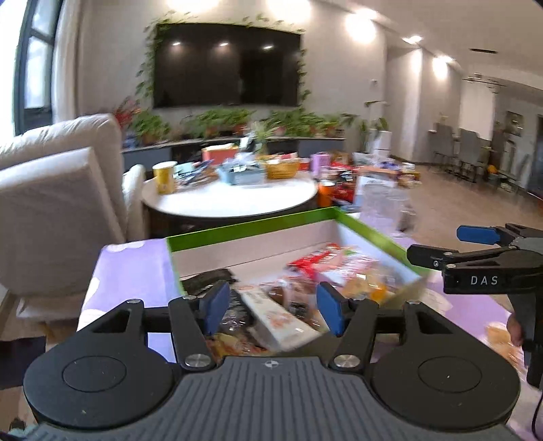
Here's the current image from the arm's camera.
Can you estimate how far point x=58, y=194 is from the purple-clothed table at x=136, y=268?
Somewhere around 0.26 metres.
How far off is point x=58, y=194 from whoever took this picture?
0.37 metres.
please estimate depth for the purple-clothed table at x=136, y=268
Around 0.34 metres.
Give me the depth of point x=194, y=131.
Point x=194, y=131 sits about 2.26 metres away.
